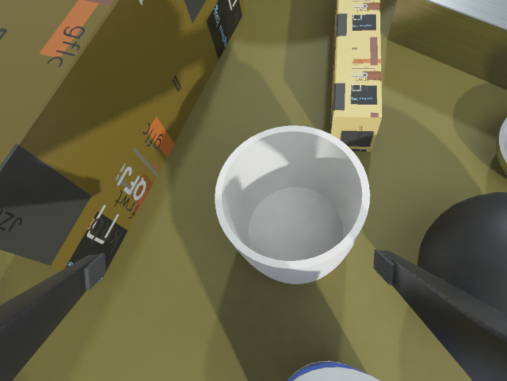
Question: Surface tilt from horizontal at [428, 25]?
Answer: roughly 90°

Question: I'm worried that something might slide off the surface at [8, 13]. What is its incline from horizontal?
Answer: roughly 0°

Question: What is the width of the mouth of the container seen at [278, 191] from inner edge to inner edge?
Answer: roughly 57 mm

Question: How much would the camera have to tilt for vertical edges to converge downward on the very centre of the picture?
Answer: roughly 24°

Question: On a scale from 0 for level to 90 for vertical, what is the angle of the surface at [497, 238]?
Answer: roughly 25°

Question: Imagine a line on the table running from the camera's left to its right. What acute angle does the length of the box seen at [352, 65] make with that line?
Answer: roughly 83°

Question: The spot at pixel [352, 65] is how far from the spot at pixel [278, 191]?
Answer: roughly 80 mm

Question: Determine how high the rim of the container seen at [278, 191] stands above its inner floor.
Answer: roughly 55 mm

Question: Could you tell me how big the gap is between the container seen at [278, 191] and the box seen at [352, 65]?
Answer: roughly 25 mm

